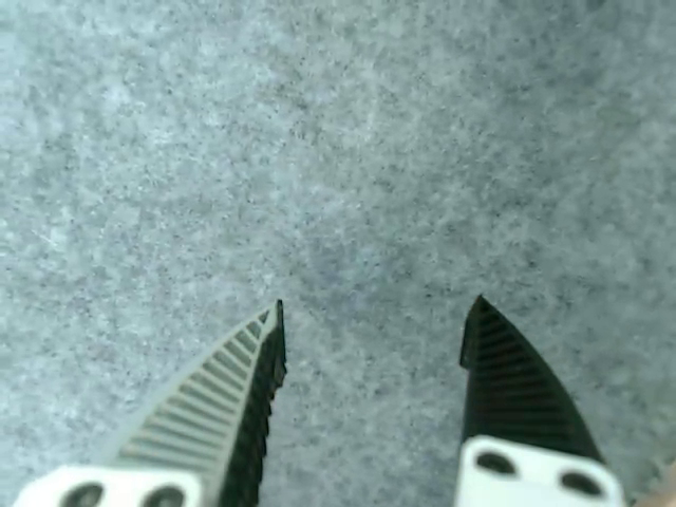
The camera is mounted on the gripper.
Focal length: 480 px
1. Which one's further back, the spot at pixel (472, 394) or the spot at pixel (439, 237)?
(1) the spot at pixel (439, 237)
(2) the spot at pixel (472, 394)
(1)
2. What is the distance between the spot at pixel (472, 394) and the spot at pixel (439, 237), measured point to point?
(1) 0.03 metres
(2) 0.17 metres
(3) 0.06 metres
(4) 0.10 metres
(3)
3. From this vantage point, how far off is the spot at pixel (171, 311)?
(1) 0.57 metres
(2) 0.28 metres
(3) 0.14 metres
(3)
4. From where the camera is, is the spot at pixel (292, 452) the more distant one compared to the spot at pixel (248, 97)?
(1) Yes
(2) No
(1)
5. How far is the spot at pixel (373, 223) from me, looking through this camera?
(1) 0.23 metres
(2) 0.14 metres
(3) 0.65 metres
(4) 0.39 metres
(2)
